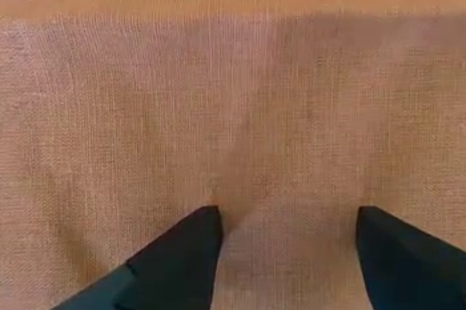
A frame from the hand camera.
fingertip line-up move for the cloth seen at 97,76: 4.8 cm to the left, 3.6 cm up
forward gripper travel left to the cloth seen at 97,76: 1.4 cm
